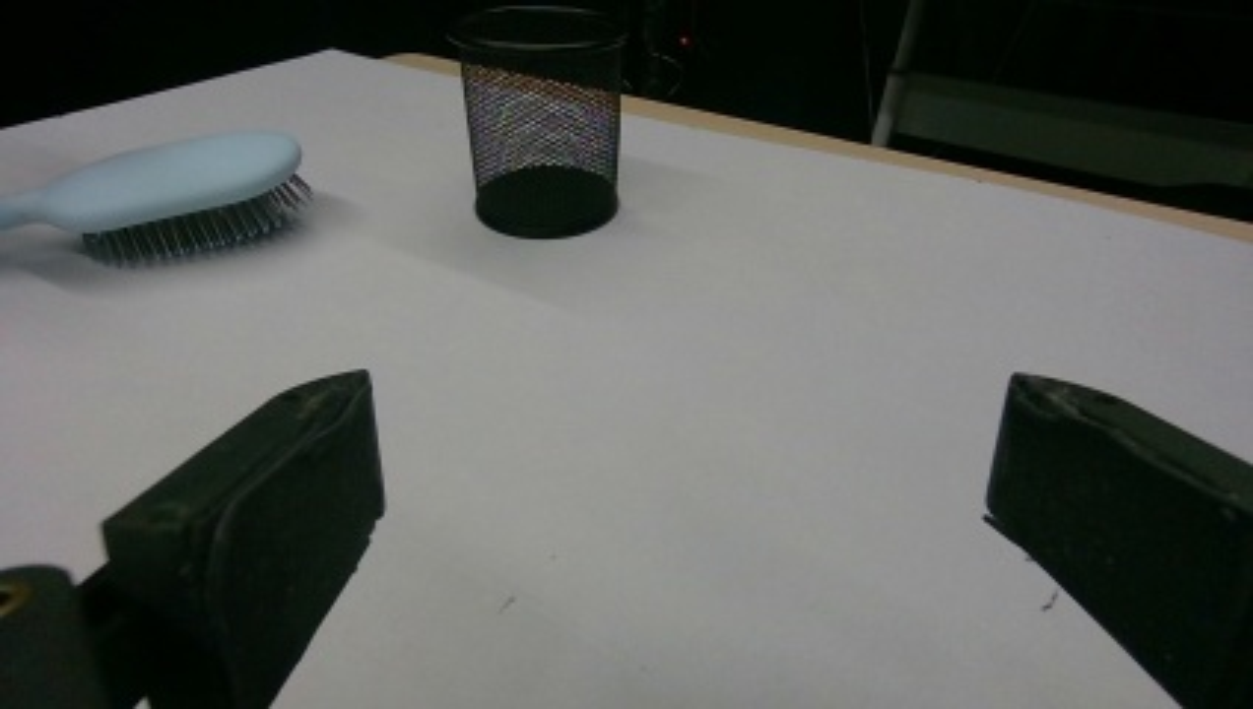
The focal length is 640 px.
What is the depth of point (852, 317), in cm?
29.4
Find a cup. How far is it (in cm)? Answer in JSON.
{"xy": [542, 51], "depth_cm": 28.4}
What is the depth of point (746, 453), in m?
0.229
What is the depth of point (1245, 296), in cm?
31.4
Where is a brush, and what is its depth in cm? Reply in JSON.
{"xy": [190, 199], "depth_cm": 30.4}
